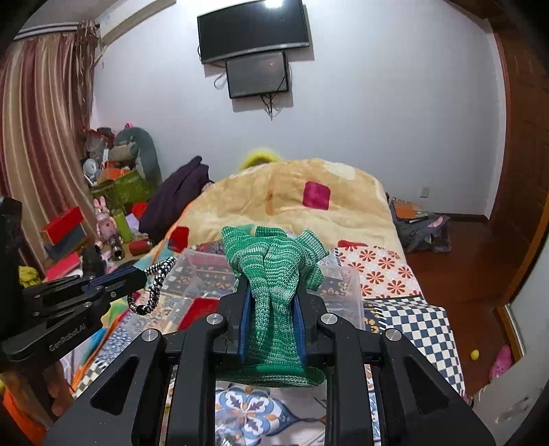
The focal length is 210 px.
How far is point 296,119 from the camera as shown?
1281mm

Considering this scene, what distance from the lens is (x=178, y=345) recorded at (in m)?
0.066

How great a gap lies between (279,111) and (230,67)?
460 millimetres

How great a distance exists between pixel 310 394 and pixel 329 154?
1.425 m

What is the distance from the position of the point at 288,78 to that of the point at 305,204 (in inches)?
38.65

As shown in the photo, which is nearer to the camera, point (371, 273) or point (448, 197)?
point (371, 273)

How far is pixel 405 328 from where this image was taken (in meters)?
0.240

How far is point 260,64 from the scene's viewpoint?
1.044 m

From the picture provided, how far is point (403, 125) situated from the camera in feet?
3.681

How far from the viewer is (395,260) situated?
1.421 feet

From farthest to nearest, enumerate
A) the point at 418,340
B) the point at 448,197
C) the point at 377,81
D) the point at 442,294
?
the point at 448,197
the point at 377,81
the point at 442,294
the point at 418,340

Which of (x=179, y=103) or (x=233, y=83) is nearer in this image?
(x=233, y=83)

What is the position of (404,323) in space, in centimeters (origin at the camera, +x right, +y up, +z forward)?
(20.4, -14.4, 24.6)

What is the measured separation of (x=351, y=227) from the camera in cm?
57.4

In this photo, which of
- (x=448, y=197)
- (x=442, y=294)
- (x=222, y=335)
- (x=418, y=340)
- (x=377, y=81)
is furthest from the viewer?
(x=448, y=197)

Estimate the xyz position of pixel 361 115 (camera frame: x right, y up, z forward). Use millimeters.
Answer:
(616, 747, 1168)

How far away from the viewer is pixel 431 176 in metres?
1.249

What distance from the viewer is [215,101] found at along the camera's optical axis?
128.8 cm

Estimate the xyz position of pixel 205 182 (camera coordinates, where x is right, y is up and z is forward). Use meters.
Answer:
(-0.287, 0.206, 0.927)

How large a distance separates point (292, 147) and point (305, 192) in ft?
2.831

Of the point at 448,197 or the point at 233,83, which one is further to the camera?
the point at 448,197

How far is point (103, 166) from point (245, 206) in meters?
1.508

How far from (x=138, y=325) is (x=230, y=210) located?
0.540 m
